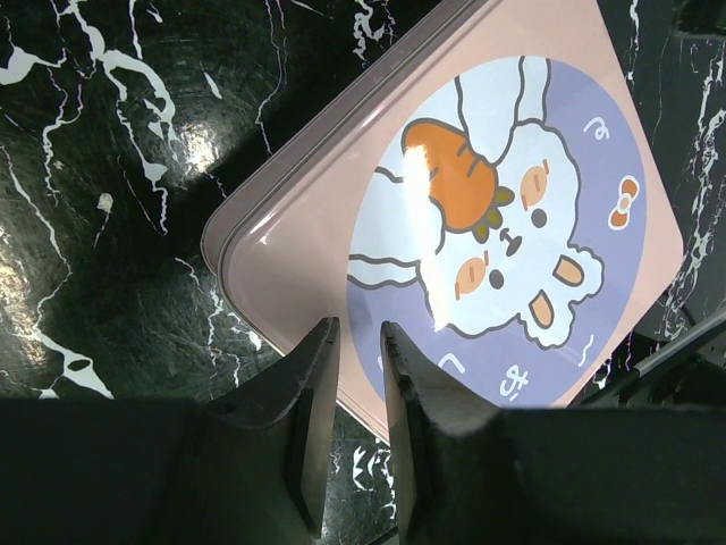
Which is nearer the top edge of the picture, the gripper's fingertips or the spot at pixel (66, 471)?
the gripper's fingertips
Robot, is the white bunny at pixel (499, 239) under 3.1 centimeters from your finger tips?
no
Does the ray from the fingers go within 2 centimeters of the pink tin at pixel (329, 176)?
no
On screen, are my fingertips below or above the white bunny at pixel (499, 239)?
below
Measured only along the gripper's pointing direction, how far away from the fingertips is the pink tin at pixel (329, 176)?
about 3.2 centimeters
